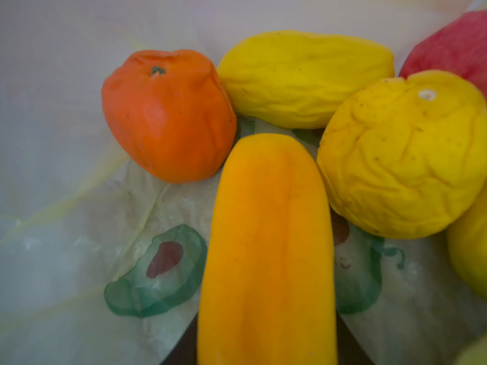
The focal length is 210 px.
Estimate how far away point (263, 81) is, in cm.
12.2
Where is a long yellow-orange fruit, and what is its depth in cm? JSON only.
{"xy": [267, 303], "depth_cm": 6.1}
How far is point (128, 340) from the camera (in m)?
0.103
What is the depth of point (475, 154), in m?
0.068
